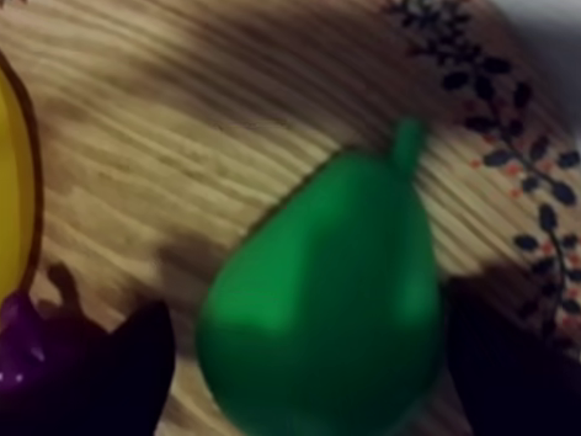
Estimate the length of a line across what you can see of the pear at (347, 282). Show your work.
True size ~ 6.3 cm
Edges: (205, 300), (439, 272)
Size in pixels = sqrt((439 - 205)**2 + (300 - 272)**2) = 236 px
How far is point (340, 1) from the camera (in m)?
0.134
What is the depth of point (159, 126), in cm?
16.4
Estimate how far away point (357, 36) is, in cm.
13.5
